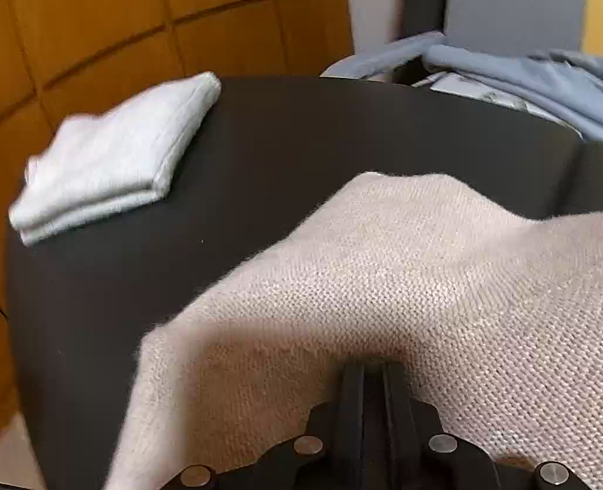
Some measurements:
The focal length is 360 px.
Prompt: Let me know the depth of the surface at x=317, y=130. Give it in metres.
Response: Looks like 0.378 metres.

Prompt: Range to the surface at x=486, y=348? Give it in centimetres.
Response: Its depth is about 11.1 centimetres.

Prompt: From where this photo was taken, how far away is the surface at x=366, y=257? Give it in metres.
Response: That's 0.147 metres.

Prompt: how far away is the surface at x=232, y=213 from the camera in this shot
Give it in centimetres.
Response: I'd say 29.3 centimetres.

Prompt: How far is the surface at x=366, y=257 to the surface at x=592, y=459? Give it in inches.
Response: About 4.5 inches apart.

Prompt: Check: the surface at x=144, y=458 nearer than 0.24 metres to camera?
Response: Yes

